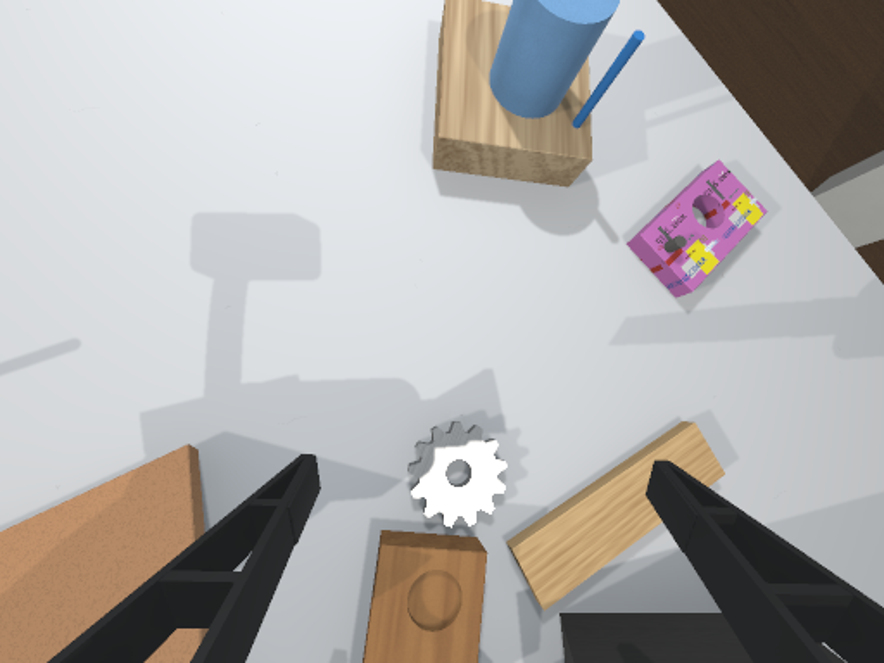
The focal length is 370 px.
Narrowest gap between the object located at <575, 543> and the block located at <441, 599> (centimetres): 1.6 centimetres
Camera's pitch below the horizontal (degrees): 77°
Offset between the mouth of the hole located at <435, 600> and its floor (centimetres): 0.4 centimetres
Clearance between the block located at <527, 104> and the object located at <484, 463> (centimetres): 14.9 centimetres
